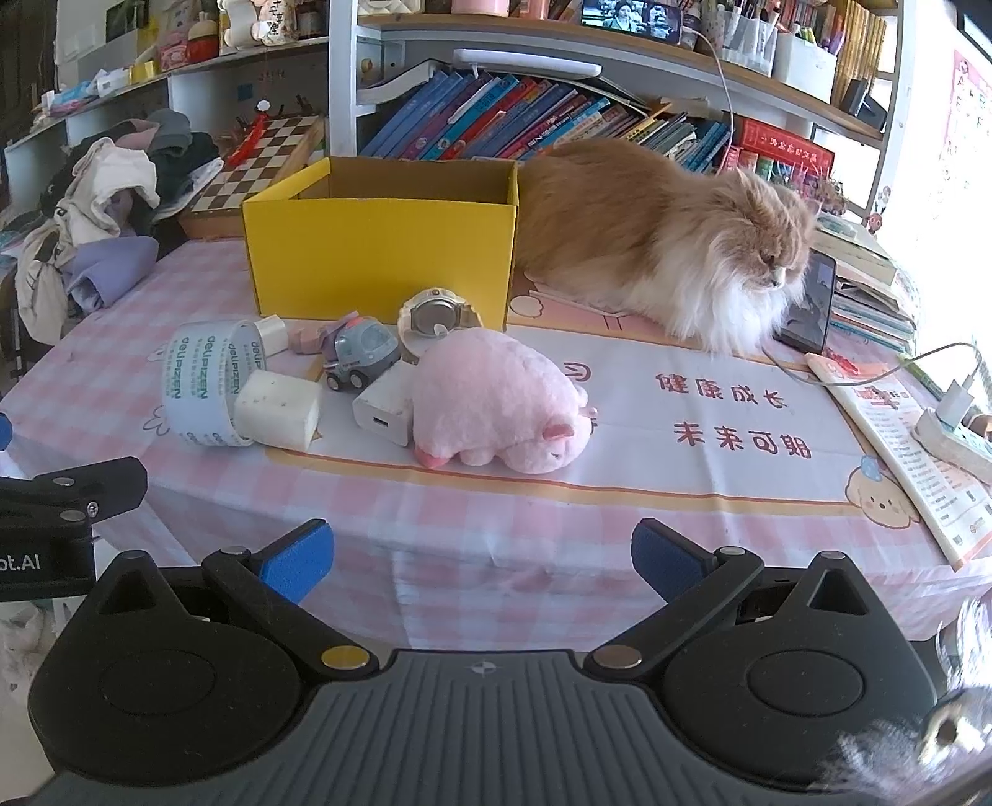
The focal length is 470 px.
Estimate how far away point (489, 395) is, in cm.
25.0
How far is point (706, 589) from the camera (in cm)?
7.2
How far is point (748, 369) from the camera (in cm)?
40.5
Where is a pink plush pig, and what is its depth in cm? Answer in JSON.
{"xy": [496, 403], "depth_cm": 25.0}
